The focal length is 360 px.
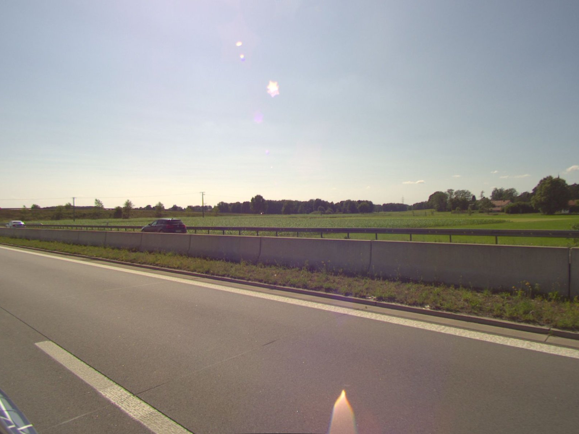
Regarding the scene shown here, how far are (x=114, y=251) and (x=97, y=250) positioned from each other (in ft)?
4.68

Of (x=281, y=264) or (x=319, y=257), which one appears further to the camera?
(x=281, y=264)

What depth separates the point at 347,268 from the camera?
8.26m

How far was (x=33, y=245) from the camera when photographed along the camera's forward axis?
21087 mm

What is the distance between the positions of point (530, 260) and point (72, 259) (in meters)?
15.5

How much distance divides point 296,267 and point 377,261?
2162 mm

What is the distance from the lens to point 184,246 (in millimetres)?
12816

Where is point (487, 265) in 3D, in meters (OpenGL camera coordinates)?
(3.58, -0.84, -6.60)

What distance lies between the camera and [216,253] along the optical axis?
37.7 ft

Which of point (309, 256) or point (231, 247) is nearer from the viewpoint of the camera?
point (309, 256)

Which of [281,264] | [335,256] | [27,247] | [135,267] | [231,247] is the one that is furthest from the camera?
[27,247]

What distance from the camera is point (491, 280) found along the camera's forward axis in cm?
648

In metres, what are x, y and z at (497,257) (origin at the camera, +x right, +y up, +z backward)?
(3.69, -0.70, -6.50)

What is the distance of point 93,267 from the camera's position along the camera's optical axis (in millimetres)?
11694

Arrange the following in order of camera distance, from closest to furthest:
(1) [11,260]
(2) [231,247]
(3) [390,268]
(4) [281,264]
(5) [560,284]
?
(5) [560,284] → (3) [390,268] → (4) [281,264] → (2) [231,247] → (1) [11,260]

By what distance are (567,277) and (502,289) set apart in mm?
938

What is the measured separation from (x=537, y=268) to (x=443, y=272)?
4.92 feet

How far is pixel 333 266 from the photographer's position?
8576 millimetres

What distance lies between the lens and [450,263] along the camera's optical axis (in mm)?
6997

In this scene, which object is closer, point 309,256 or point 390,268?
point 390,268

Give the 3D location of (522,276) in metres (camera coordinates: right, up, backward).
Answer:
(3.96, -0.98, -6.24)

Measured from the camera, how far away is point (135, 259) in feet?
41.6

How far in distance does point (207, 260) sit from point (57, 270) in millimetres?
4689
